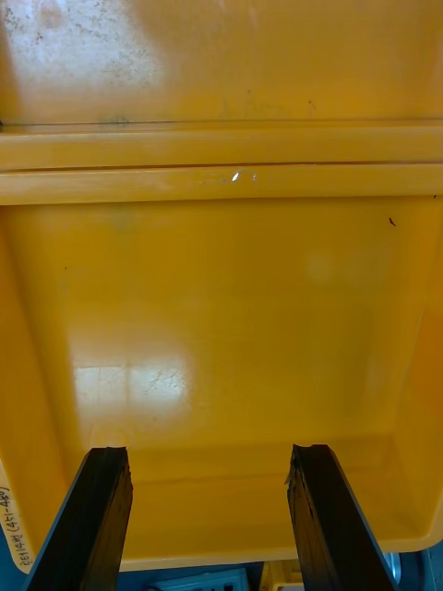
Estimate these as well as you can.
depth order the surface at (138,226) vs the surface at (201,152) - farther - the surface at (138,226)
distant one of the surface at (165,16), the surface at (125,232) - the surface at (125,232)
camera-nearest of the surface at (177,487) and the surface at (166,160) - the surface at (166,160)
